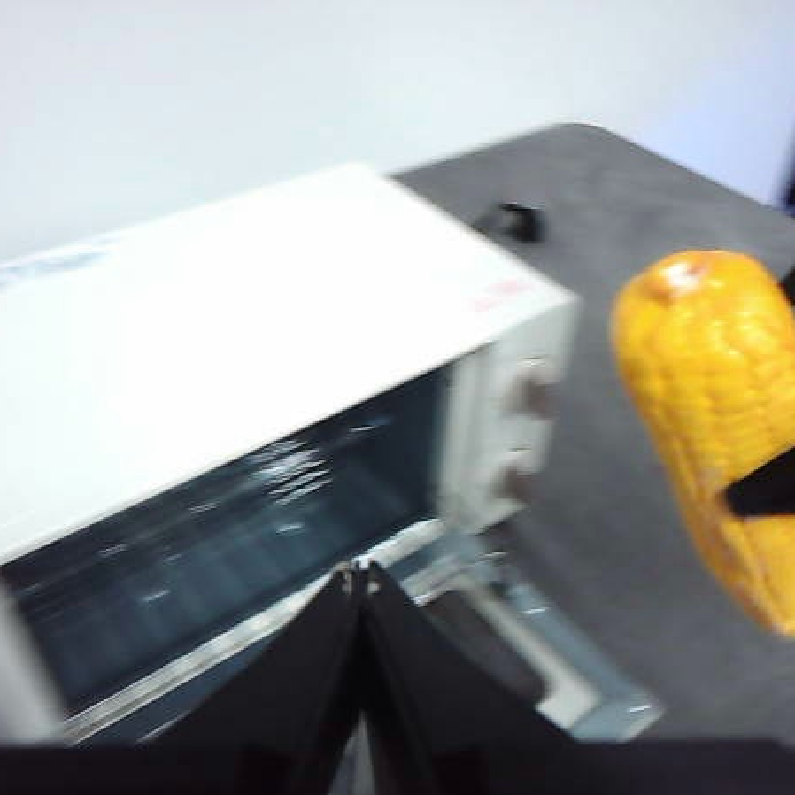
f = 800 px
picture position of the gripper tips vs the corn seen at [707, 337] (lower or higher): Lower.
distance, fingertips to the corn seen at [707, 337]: 11 centimeters.
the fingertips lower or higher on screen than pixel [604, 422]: Lower.
